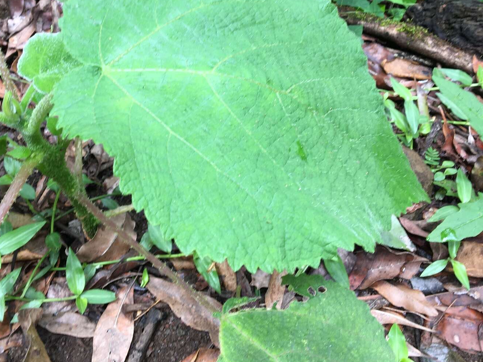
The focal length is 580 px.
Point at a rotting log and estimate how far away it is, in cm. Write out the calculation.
Position in the image: (412, 39)
Edge pixels: (339, 10), (473, 63)
Size in pixels = √((473 - 339)² + (63 - 10)²) = 144 px
Actual size ≈ 18.1 cm
Distance = focal length × actual size / size in pixels = 580 × 18.1 / 144 = 72.9 cm
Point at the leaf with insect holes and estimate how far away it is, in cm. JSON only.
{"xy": [232, 109], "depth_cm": 38.4}
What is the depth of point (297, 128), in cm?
38.6
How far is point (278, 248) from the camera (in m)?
0.35
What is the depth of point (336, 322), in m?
0.44
